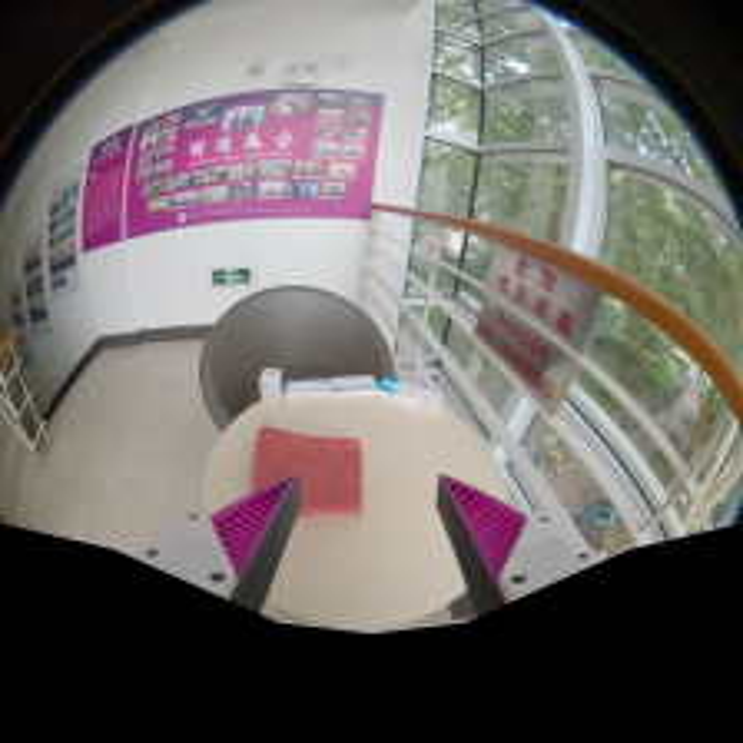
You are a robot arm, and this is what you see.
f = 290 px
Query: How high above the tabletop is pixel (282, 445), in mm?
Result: 43
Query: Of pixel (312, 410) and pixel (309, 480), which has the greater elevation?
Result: pixel (309, 480)
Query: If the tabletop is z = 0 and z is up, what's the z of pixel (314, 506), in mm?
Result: 40
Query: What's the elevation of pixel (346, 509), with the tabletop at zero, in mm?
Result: 37
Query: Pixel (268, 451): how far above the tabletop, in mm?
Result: 41
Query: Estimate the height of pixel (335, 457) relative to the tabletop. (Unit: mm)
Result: 33
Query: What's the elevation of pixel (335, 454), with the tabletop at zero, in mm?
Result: 33
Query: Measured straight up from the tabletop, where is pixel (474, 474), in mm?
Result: 0
